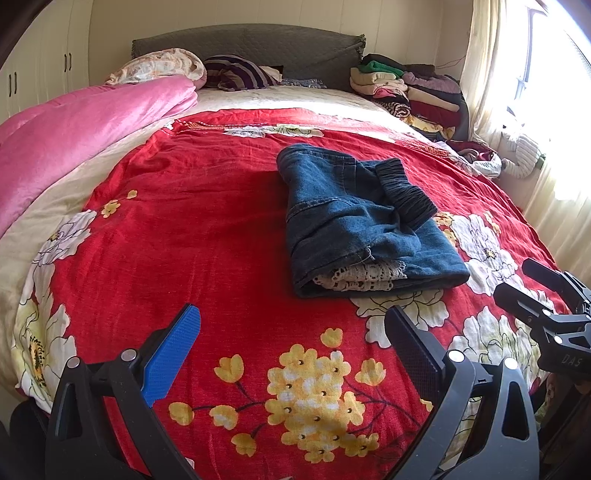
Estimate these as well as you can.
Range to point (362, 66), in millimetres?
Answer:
~1482 mm
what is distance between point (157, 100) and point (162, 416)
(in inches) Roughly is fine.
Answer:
~31 in
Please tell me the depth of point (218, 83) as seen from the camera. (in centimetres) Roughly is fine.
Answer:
~118 cm
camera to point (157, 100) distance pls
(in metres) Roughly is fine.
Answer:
~0.53 m
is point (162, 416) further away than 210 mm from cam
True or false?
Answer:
False
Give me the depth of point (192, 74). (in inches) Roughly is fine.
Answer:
~37 in
